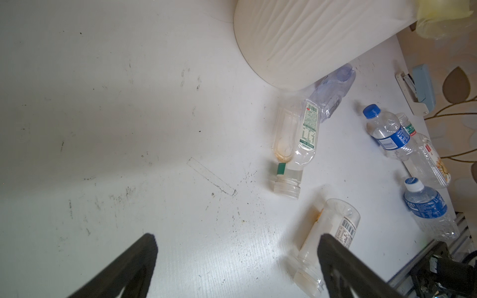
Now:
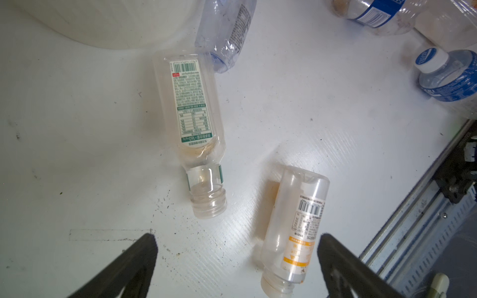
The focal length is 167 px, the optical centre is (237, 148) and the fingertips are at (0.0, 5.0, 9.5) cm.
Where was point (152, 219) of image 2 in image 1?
[239, 183]
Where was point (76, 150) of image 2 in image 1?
[220, 114]
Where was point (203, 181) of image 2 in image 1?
[295, 170]
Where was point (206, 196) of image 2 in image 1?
[291, 181]
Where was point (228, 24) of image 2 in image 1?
[330, 101]
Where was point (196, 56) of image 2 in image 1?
[317, 106]
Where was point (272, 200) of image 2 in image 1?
[311, 220]
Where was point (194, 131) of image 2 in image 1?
[307, 140]
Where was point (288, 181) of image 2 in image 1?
[334, 206]
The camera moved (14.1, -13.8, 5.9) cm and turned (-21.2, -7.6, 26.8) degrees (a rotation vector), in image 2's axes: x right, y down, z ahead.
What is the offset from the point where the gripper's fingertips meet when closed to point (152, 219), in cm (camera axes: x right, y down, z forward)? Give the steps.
Match in image 1: (239, 183)
Lens distortion: small
Corrected for the turn = (239, 183) rotated by (21.2, 7.6, -26.8) degrees = (262, 113)
Disparity in x = 262 - 152 = 110 px
Pixels from centre = 262 - 237 = 25 px
Depth = (focal length * move right - pixels from centre * move ahead) / disparity = (167 * 14.1 - 25 * 5.9) / 110 = (2354.7 - 147.5) / 110 = 2207.2 / 110 = 20.1 cm
Right of the camera ~ -10.4 cm
Down from the camera ~ 8.0 cm
Offset = (right, down, depth) - fingertips = (-10.4, 8.0, 20.1) - (0.0, 5.0, 9.5) = (-10.4, 3.0, 10.6) cm
Would closing now pinch that exact spot? no
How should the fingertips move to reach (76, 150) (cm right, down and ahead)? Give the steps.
Match in image 1: (220, 114)
Lens distortion: small
Corrected for the turn = (220, 114) rotated by (21.2, 7.6, -26.8) degrees = (210, 53)
Disparity in x = 210 - 76 = 134 px
Pixels from centre = 210 - 237 = -27 px
Depth = (focal length * move right - pixels from centre * move ahead) / disparity = (167 * 14.1 - (-27) * 5.9) / 134 = (2354.7 - (-159.3)) / 134 = 2514 / 134 = 18.8 cm
Right of the camera = (x - centre x) * depth / focal length = (76 - 237) * 18.8 / 167 = -18.1 cm
Down from the camera = (y - centre y) * depth / focal length = (150 - 148) * 18.8 / 167 = 0.2 cm
Offset = (right, down, depth) - fingertips = (-18.1, 0.2, 18.8) - (0.0, 5.0, 9.5) = (-18.1, -4.8, 9.3) cm
Would closing now pinch that exact spot? no
